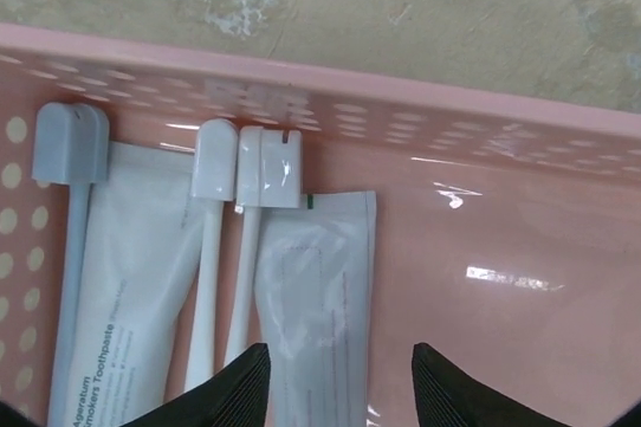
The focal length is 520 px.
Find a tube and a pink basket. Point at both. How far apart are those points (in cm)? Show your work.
Tube: at (143, 226), depth: about 18.5 cm
Pink basket: at (610, 261), depth: about 19.7 cm
Difference across the image: about 17.6 cm
Depth difference = 19.7 - 18.5 = 1.2 cm
Total distance = sqrt(difference across the image^2 + depth difference^2) = sqrt(17.6^2 + 1.2^2) = 17.6 cm
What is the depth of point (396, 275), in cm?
19.9
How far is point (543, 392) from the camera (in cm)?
20.2
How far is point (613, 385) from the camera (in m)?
0.20
